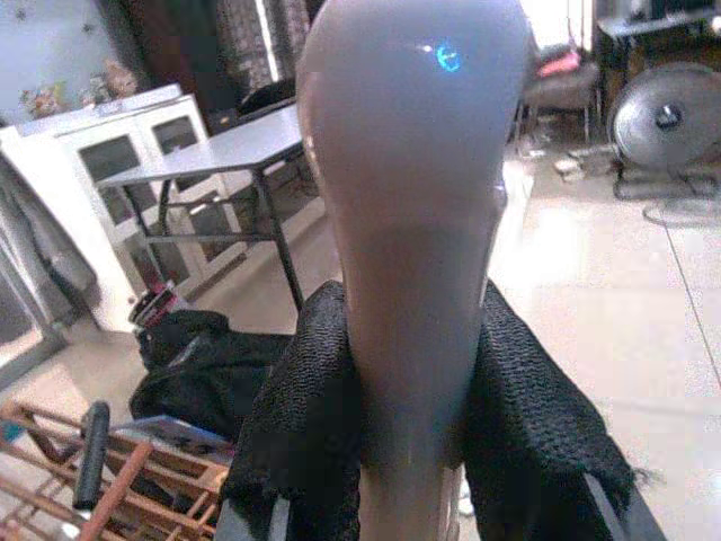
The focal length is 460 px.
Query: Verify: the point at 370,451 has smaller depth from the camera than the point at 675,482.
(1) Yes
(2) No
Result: (1)
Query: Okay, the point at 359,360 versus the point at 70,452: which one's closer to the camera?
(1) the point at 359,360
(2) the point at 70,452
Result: (1)
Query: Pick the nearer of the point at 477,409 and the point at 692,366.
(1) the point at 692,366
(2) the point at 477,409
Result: (2)
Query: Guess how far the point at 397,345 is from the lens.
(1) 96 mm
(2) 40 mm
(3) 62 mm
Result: (3)
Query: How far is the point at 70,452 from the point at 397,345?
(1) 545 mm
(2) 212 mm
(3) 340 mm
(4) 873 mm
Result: (4)
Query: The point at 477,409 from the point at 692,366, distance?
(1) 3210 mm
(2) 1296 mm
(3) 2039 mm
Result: (2)
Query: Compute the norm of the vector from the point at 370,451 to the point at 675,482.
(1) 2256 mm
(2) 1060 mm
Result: (2)
